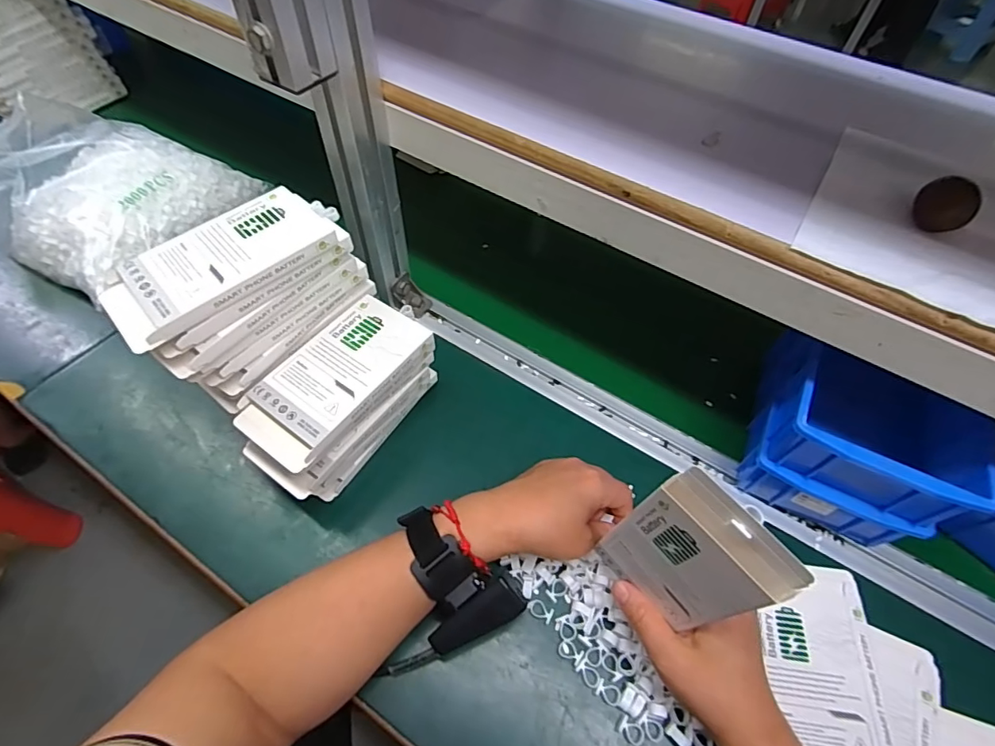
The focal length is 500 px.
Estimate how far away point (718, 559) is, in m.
0.293
